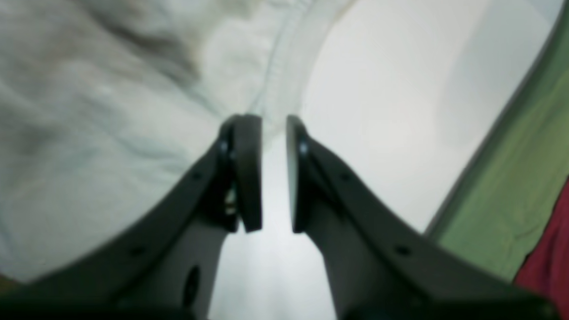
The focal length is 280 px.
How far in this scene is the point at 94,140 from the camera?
0.141m

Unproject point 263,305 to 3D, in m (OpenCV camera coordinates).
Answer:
(-0.015, 0.106, 0.203)

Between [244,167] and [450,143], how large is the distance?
231 millimetres

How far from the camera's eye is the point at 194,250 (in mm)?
72

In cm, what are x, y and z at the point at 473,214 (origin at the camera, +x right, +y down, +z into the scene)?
(19.2, 5.5, 29.0)

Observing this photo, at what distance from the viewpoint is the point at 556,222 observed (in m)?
0.382

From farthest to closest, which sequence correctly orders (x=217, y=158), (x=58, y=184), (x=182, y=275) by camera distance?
(x=58, y=184) → (x=217, y=158) → (x=182, y=275)

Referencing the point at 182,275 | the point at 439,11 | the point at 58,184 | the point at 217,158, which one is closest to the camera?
the point at 182,275

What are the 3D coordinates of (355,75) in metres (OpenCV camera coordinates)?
(0.050, -0.060, 0.195)

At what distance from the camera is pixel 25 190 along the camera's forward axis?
0.429ft

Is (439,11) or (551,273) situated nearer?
(439,11)

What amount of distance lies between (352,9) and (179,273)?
0.186m

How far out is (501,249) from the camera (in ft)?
1.085

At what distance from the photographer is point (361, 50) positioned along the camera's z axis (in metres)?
0.193

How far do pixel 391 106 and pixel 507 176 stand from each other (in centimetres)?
18.8

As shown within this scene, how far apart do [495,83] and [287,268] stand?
0.830 ft

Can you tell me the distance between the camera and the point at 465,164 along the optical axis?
269 mm

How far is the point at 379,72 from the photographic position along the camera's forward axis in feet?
0.667

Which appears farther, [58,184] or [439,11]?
[439,11]

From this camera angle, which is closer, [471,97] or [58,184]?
[58,184]

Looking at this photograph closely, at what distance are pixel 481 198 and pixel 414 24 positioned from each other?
0.637ft

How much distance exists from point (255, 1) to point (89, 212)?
14.7 cm

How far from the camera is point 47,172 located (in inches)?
5.29
